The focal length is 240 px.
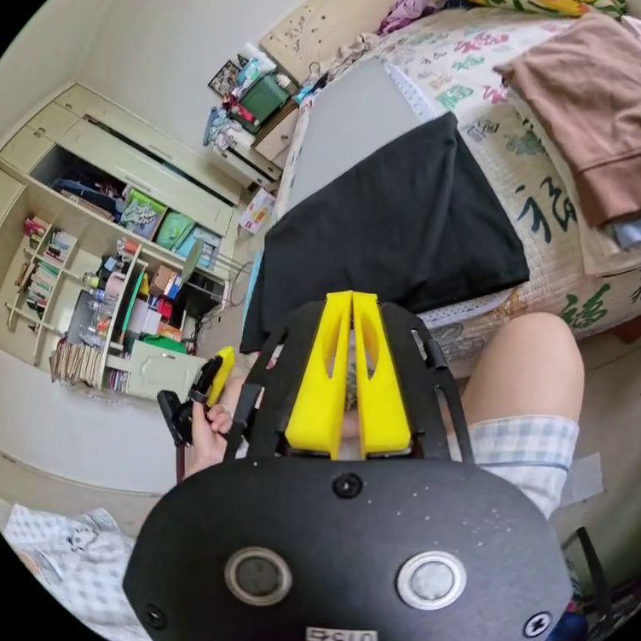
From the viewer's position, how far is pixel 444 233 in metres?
0.32

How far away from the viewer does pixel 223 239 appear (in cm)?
274.0

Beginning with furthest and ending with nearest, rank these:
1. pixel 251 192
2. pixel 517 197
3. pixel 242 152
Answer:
pixel 251 192 → pixel 242 152 → pixel 517 197

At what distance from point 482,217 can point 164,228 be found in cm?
294.3

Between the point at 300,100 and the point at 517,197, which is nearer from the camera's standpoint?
the point at 517,197

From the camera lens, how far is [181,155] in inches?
88.11

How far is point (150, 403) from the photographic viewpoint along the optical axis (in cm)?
210.5

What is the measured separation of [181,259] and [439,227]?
8.796 feet

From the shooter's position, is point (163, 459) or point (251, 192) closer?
point (163, 459)

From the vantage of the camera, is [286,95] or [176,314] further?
[176,314]

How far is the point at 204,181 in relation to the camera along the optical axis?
98.91 inches

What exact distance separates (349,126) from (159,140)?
9.420 feet

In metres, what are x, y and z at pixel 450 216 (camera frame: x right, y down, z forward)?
(0.207, -0.166, 0.318)

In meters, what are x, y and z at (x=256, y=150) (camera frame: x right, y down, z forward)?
(-0.727, -1.761, 2.054)

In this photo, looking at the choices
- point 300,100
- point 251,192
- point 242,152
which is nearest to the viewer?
point 300,100

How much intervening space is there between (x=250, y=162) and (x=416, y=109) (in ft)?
7.61

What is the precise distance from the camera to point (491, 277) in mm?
271

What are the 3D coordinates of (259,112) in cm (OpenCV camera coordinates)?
(-68.4, -206.0, 178.3)

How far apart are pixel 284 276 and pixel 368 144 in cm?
47.5

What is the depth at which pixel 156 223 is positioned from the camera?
213.3cm

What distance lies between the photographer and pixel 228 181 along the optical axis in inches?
109.61

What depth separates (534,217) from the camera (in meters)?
0.24

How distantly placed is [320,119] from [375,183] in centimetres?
90.4
